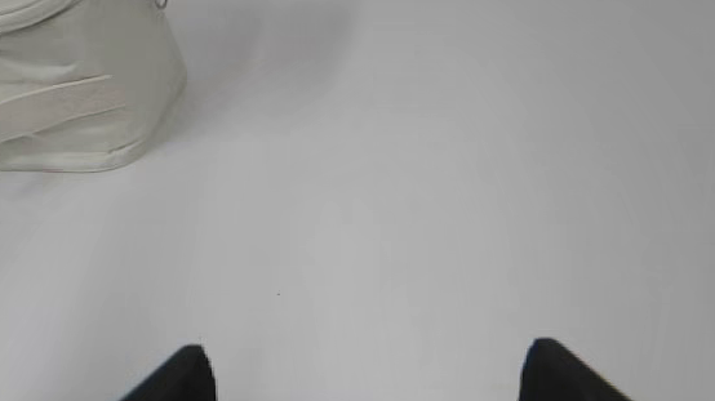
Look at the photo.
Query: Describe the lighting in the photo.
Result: Soft, even and slightly dim
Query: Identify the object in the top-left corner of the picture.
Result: It is a cream-coloured bag or pouch, only partly in view.
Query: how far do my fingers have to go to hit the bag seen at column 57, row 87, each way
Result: 187 millimeters left / 9 millimeters up / 310 millimeters forward
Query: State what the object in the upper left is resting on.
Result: A plain pale surface
